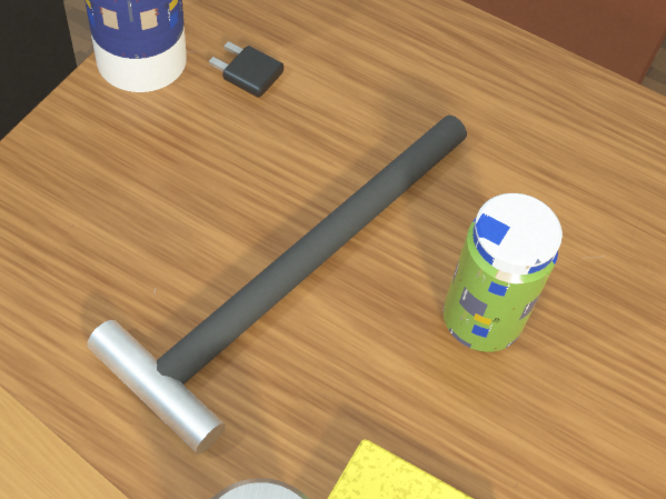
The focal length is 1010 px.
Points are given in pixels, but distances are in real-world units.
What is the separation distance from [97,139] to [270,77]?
152mm

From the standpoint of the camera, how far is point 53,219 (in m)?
0.768

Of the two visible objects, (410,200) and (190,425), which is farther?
(410,200)

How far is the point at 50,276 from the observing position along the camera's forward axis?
29.19 inches

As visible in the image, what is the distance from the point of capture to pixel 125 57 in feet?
2.645

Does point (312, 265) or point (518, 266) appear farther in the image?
point (312, 265)

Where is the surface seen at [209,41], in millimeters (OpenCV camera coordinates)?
(-108, -181, 877)

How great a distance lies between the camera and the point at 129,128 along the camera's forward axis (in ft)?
2.690

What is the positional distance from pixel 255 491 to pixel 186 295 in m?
0.224

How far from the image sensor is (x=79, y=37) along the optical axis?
2106 mm

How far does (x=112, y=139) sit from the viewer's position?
0.813 metres

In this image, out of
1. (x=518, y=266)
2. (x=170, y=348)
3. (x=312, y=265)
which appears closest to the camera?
(x=518, y=266)

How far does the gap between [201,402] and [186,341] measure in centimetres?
4.5

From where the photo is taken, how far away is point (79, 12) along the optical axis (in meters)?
2.143

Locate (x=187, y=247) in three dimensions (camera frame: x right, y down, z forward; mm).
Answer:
(-110, -2, 763)

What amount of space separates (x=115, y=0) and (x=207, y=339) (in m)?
0.267

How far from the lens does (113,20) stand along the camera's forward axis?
773 millimetres

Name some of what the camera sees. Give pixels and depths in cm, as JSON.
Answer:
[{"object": "hammer", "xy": [258, 297], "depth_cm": 71.6}, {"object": "jar", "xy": [502, 271], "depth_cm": 64.3}, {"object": "charger", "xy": [249, 69], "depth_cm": 84.5}]
